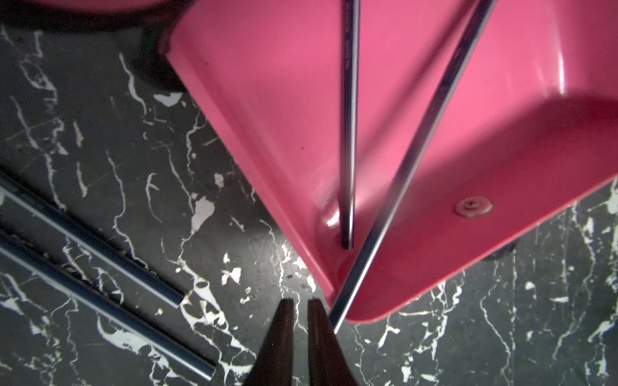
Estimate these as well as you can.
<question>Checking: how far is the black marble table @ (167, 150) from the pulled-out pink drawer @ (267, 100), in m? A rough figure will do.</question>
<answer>0.06 metres</answer>
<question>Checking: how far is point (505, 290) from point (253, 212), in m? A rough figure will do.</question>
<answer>0.19 metres</answer>
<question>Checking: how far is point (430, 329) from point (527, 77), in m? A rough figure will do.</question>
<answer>0.16 metres</answer>
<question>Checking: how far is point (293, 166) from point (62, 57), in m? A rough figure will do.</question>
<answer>0.13 metres</answer>
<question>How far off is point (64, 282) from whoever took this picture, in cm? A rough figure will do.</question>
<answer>13 centimetres</answer>
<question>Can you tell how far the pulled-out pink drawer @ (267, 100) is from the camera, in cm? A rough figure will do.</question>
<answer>10 centimetres</answer>
